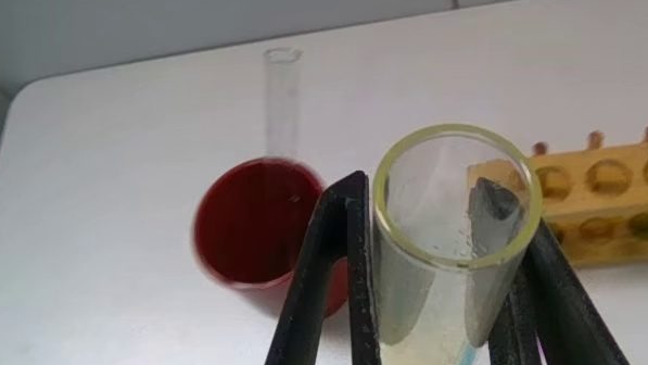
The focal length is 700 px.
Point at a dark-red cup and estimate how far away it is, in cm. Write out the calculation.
Location: (259, 199)
Edge pixels: (229, 286), (274, 157)
Apparent size = sqrt((274 - 229)**2 + (286 - 157)**2) = 137 px
Physical size ~ 8.4 cm
Distance = focal length * physical size / apparent size = 700 * 8.4 / 137 = 42.9 cm
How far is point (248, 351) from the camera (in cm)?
46.7
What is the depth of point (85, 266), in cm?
52.7
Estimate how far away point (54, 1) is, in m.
0.531
